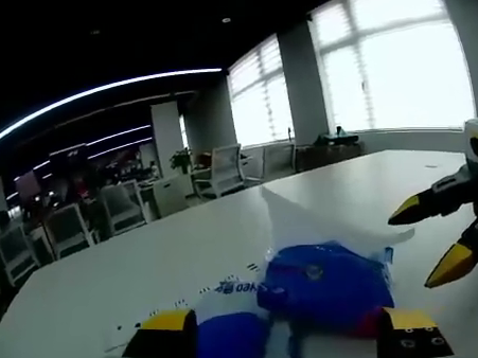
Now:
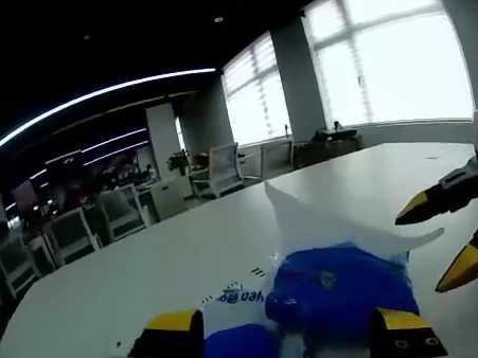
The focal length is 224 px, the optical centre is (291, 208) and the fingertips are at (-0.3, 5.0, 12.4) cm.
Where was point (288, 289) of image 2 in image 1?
[278, 280]
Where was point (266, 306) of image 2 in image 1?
[258, 295]
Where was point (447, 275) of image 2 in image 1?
[436, 271]
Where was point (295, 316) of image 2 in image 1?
[283, 304]
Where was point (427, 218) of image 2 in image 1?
[419, 220]
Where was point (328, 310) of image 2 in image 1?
[312, 300]
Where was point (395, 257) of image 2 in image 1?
[375, 256]
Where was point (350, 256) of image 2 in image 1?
[334, 253]
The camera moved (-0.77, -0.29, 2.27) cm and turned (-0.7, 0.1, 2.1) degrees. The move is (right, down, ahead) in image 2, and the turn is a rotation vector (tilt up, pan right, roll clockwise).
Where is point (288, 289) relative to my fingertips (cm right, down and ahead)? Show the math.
Match in image 1: (278, 280)
Lens distortion: small
With the camera's turn undone = (278, 280) rotated by (0.7, -0.1, -2.1) degrees = (280, 277)
Disparity in y = 277 − 289 = -12 px
Pixels from centre = 277 − 208 = 69 px
Depth = (focal length × move down − pixels from centre × move ahead) / disparity = (224 × (-0.29) − 69 × 2.27) / (-12) = (-64.96 − 156.63) / (-12) = -221.59 / (-12) = 18.5 cm
Right of the camera ≈ -0.3 cm
Down from the camera ≈ 7.0 cm
Offset = (right, down, depth) − fingertips = (-0.3, 7.0, 18.5) − (-0.3, 5.0, 12.4) = (0.0, 2.0, 6.1) cm
Between the fingers? no
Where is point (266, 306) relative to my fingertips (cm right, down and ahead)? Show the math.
Match in image 1: (258, 295)
Lens distortion: too large to triangulate
Estimated depth ≈ 17.9 cm
Right of the camera ≈ -2.2 cm
Down from the camera ≈ 8.5 cm
Offset = (right, down, depth) − fingertips = (-2.2, 8.5, 17.9) − (-0.3, 5.0, 12.4) = (-1.9, 3.5, 5.5) cm
Between the fingers? no
